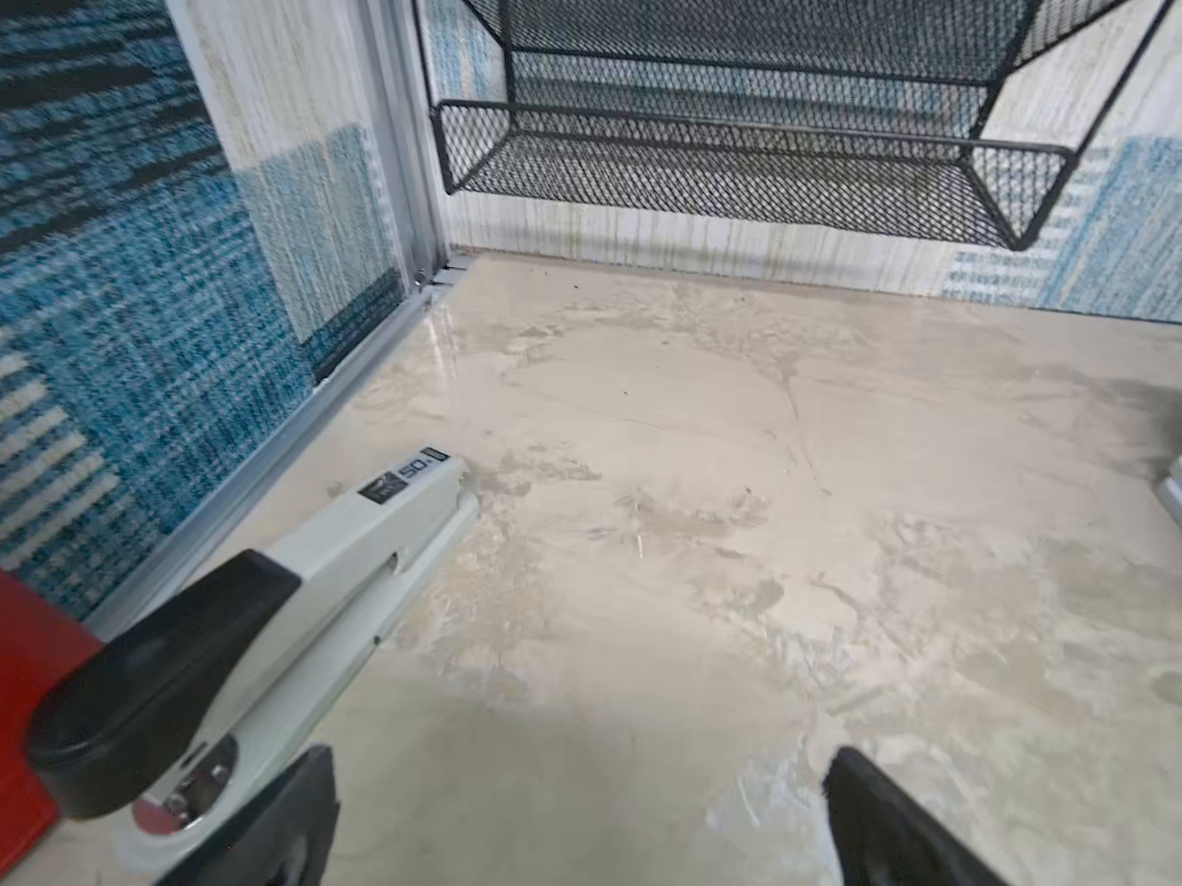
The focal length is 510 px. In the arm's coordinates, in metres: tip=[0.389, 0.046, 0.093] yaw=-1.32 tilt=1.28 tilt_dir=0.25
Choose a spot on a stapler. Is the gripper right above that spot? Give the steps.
Stapler: pixel (240, 623)
Where the gripper would land: (590, 832)
Error right in the image ≈ -0.099 m
Error up in the image ≈ 0.038 m
Image right, in the arm's axes = (cos(yaw), sin(yaw)) = (cos(-1.32), sin(-1.32)) = (0.248, -0.969)
Image up, in the arm's axes = (-sin(yaw), cos(yaw)) = (0.969, 0.248)
Move = error right · image right + error up · image up = -0.099 · (0.248, -0.969) + 0.038 · (0.969, 0.248) = (0.012, 0.105) m
Target = tip + move = (0.389, 0.046) + (0.012, 0.105) = (0.401, 0.151) m
Length of the move = √(0.012² + 0.105²) = 0.106 m
Lined up (within 0.02 m)? 0.106 ≥ 0.02, so no
